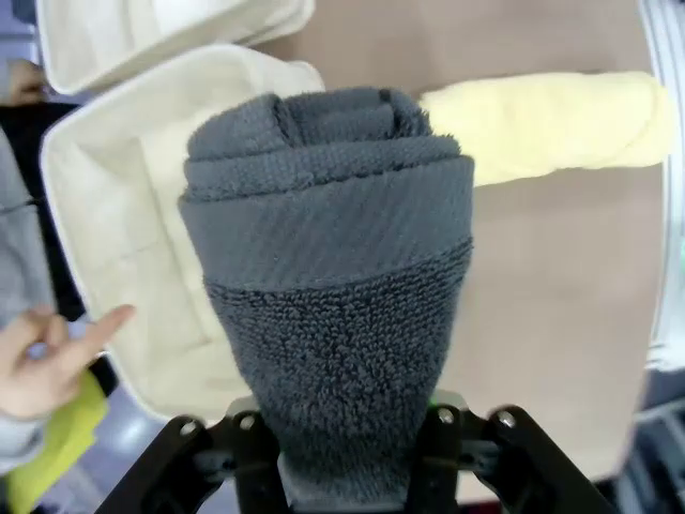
Could you estimate how far the surface at (560, 334) is from the camera in m?
Answer: It's roughly 0.356 meters from the lens.
When you look at this picture and think about how far things are from the camera, which would you say is nearer, the surface at (543, 208) or the dark grey towel at pixel (333, 290)?
Answer: the dark grey towel at pixel (333, 290)
Is the surface at (420, 77) in front of the surface at (147, 241), as seen from the camera?
Answer: Yes
Please identify which of the surface at (214, 190) and the surface at (160, 230) is nearest the camera.
Answer: Looks like the surface at (214, 190).
Determine whether the surface at (162, 166) is located at a distance greater than 0.2 meters from the camera.
Answer: Yes
